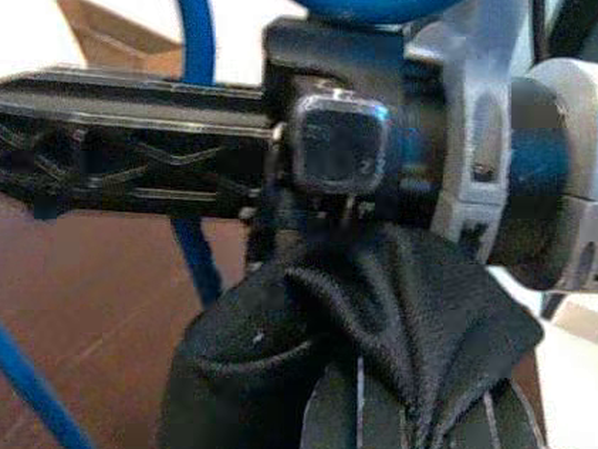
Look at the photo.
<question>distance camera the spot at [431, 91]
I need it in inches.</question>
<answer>about 4 in</answer>
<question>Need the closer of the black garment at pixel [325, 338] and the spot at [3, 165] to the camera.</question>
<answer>the black garment at pixel [325, 338]</answer>
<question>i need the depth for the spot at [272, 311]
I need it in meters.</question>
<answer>about 0.09 m</answer>
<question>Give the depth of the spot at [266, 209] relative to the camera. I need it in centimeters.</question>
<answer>about 11 cm</answer>
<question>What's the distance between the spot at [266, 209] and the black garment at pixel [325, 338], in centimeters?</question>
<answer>about 3 cm</answer>
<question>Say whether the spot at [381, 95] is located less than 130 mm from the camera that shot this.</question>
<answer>yes</answer>
